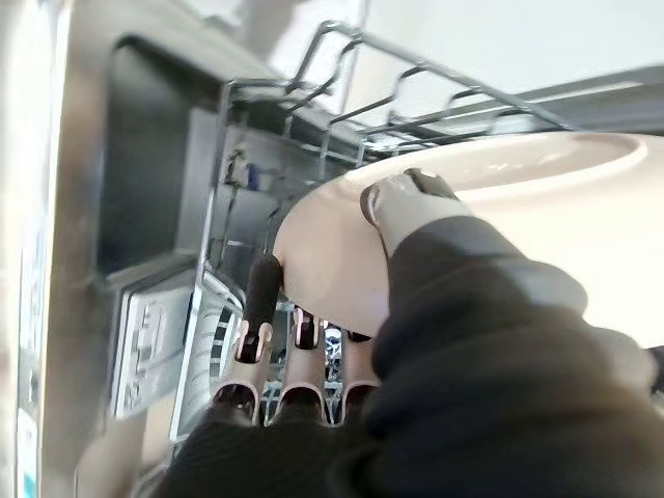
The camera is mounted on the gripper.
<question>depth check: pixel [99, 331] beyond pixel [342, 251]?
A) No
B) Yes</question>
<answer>B)</answer>
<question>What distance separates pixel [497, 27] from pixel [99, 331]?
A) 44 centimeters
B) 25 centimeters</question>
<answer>A)</answer>
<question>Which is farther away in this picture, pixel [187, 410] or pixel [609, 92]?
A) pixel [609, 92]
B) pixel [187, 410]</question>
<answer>B)</answer>
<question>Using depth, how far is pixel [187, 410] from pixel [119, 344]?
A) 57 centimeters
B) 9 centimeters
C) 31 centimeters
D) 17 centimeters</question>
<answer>B)</answer>
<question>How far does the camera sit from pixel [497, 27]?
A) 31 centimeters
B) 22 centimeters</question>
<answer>A)</answer>
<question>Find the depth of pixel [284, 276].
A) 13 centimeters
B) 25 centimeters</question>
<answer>A)</answer>
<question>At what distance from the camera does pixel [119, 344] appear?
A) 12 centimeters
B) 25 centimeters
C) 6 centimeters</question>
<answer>B)</answer>
